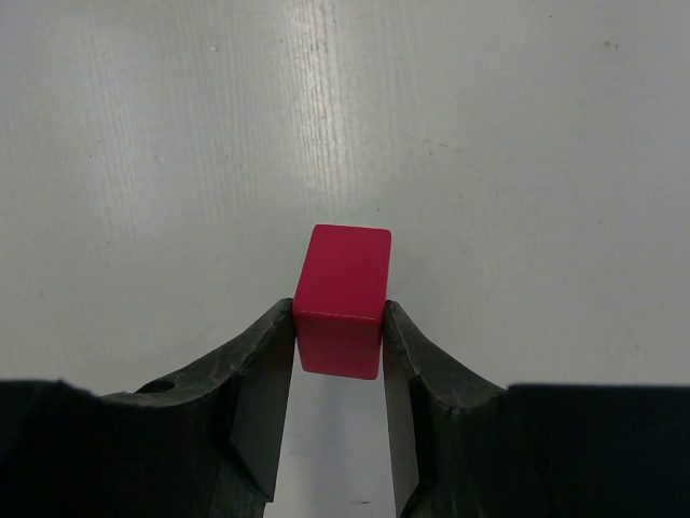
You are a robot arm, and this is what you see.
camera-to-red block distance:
137 mm
